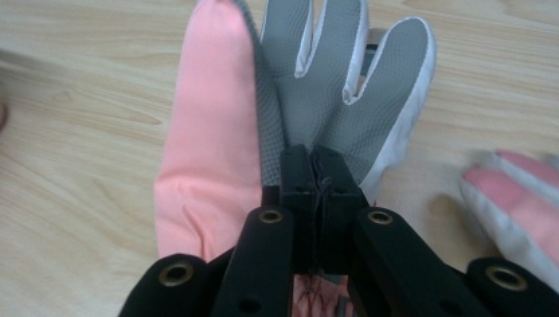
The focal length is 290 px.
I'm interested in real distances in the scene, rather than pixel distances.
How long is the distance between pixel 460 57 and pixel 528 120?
2.46 inches

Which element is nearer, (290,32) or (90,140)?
(290,32)

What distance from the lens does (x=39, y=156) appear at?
228mm

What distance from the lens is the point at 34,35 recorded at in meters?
0.290

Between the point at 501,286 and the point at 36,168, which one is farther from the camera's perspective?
the point at 36,168

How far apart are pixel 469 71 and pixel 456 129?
50mm

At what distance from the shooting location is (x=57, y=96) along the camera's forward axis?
252 mm

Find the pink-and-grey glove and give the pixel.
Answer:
[217,152]

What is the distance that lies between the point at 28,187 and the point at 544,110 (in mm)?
364

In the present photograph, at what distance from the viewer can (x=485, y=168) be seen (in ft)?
0.482

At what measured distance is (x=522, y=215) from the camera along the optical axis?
0.122 m

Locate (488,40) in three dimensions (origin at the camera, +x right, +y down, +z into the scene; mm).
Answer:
(154, -87, 214)

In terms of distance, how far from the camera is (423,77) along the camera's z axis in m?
0.110

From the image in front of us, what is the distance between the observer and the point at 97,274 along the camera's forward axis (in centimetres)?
18.3

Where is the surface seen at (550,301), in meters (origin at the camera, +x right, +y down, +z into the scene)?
(0.047, 0.025, 0.051)

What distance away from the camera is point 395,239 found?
63 millimetres

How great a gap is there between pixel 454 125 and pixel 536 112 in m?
0.051

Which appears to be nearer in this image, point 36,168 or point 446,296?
point 446,296
